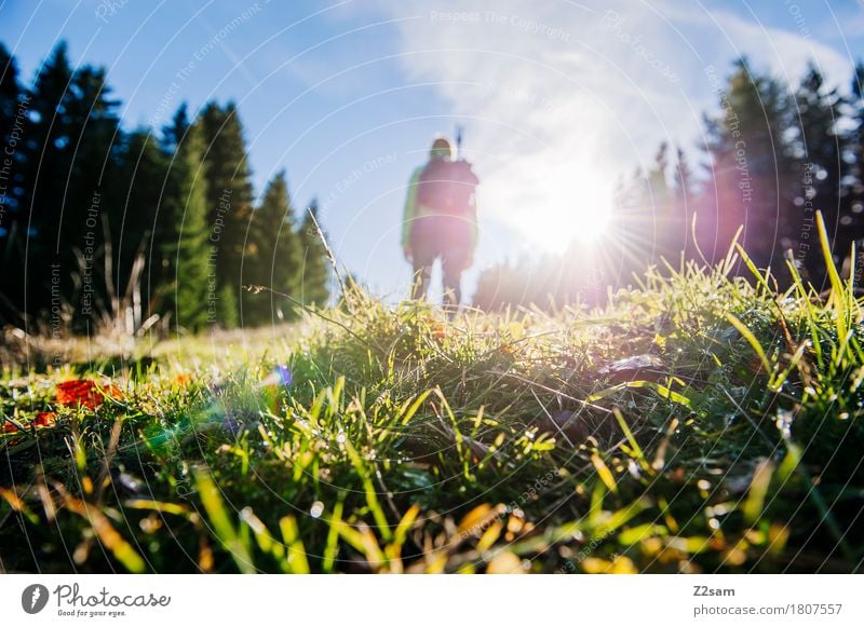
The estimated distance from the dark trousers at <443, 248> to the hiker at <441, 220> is twenty-seven centimetres.
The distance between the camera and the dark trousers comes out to four hundred sixty-nine centimetres.
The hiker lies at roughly four hundred sixty-four centimetres from the camera.
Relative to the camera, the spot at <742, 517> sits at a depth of one hundred fifty-nine centimetres.
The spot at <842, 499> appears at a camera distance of one hundred sixty centimetres.
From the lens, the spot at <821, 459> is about one hundred sixty-seven centimetres away.
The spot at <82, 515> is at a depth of one hundred sixty-nine centimetres.
